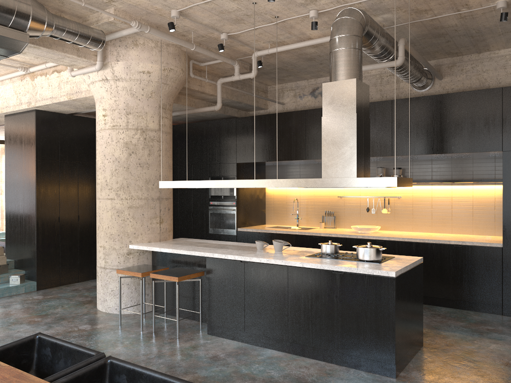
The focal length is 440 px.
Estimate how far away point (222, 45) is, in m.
5.943
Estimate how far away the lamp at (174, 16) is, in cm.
522.2
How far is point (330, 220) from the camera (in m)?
8.164
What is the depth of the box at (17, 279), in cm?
725.3
